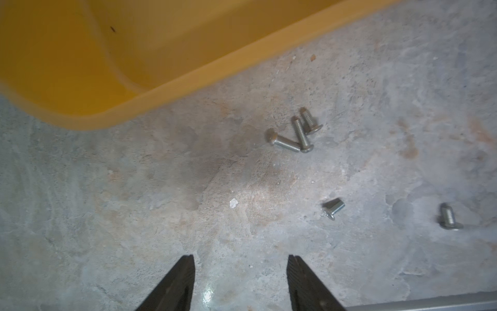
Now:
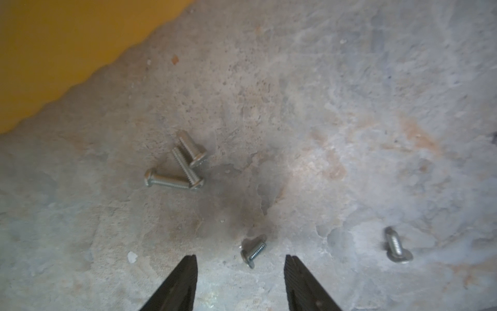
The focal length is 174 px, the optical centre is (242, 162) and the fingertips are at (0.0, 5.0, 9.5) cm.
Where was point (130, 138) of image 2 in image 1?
[263, 109]
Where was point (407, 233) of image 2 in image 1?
[458, 210]
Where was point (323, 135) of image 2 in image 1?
[407, 123]
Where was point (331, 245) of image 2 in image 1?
[394, 212]
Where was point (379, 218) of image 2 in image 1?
[438, 194]
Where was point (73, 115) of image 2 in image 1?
[228, 88]
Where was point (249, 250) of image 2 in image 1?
[327, 208]
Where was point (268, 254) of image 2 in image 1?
[342, 214]
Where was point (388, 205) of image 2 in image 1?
[447, 185]
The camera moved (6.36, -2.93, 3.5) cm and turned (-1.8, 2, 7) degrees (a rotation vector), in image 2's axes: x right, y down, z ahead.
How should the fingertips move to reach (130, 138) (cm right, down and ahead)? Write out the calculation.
Same point in image 1: (263, 109)
Lens distortion: small
Corrected for the turn = (263, 109) rotated by (1.8, -2, -7) degrees = (250, 101)
Parallax in x = 250 − 130 = 120 px
Pixels from centre = 250 − 242 = 8 px
Depth = (focal length × move right − pixels from centre × move ahead) ÷ parallax = (174 × 6.36 − 8 × 3.5) ÷ 120 = (1106.64 − 28) ÷ 120 = 1078.64 ÷ 120 = 9.0 cm
Right of the camera = (x − centre x) × depth ÷ focal length = (130 − 242) × 9.0 ÷ 174 = -5.8 cm
Down from the camera = (y − centre y) × depth ÷ focal length = (138 − 162) × 9.0 ÷ 174 = -1.2 cm
Offset = (right, down, depth) − fingertips = (-5.8, -1.2, 9.0) − (0.0, 5.0, 9.5) = (-5.8, -6.2, -0.5) cm
Is that point where the fingertips would close? no
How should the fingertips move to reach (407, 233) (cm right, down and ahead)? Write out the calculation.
Same point in image 1: (458, 210)
Lens distortion: small
Corrected for the turn = (458, 210) rotated by (1.8, -2, -7) degrees = (446, 177)
Parallax in y = 177 − 233 = -56 px
Pixels from centre = 177 − 162 = 15 px
Depth = (focal length × move down − pixels from centre × move ahead) ÷ parallax = (174 × (-2.93) − 15 × 3.5) ÷ (-56) = (-509.82 − 52.5) ÷ (-56) = -562.32 ÷ (-56) = 10.0 cm
Right of the camera ≈ 9.6 cm
Down from the camera ≈ 3.8 cm
Offset = (right, down, depth) − fingertips = (9.6, 3.8, 10.0) − (0.0, 5.0, 9.5) = (9.6, -1.2, 0.5) cm
Is that point where the fingertips would close? no
